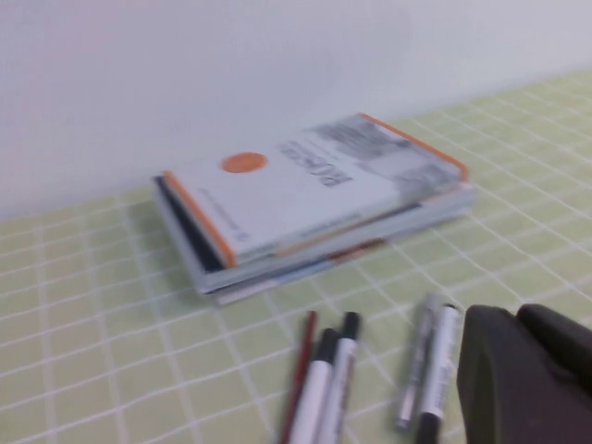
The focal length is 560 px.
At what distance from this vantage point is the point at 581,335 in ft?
0.305

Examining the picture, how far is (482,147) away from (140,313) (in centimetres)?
46.8

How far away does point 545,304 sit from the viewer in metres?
0.464

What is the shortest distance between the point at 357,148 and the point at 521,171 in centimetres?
20.0

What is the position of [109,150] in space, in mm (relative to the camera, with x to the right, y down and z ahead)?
(-221, -98, 690)

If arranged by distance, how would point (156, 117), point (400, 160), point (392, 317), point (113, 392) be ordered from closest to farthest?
1. point (113, 392)
2. point (392, 317)
3. point (400, 160)
4. point (156, 117)

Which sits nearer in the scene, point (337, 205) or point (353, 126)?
point (337, 205)

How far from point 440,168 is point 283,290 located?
198 mm

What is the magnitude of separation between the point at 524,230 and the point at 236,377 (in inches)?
12.62

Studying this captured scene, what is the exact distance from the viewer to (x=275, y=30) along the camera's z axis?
2.265 ft

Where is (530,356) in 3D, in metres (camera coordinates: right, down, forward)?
(0.034, 0.018, 0.080)

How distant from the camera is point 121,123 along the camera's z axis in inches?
26.69

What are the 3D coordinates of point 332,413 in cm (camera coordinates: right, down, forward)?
(2.8, 12.4, 37.7)

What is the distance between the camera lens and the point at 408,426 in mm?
377

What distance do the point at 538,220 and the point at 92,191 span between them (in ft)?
1.702

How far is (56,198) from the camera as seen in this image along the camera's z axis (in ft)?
2.271

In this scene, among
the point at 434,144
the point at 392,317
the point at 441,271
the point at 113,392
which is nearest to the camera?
the point at 113,392

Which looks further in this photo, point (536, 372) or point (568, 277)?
point (568, 277)

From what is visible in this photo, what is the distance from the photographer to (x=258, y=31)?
684 millimetres

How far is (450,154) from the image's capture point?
0.709 metres

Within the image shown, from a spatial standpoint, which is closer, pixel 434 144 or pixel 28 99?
pixel 28 99

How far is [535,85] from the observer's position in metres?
0.875

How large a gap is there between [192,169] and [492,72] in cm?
50.1
